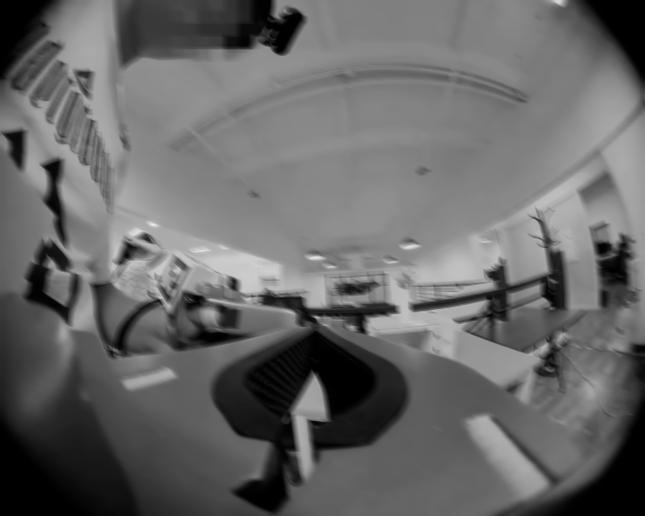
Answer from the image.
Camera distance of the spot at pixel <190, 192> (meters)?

2.22 m or so.

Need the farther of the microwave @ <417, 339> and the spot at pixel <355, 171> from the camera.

The spot at pixel <355, 171>, by depth.

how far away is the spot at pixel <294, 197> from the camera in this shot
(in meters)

Maybe 3.96 m.

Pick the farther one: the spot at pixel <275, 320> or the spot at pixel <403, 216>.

The spot at pixel <403, 216>, by depth.

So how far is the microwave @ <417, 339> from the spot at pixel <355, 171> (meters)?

Looks like 3.32 m.

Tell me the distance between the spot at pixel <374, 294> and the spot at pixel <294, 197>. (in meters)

Somewhere around 5.88 m.

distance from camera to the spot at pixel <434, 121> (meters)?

1.78 m or so.

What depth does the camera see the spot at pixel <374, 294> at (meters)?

That's 7.50 m.

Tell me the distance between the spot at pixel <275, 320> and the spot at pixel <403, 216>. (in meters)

Estimated: 5.77 m.

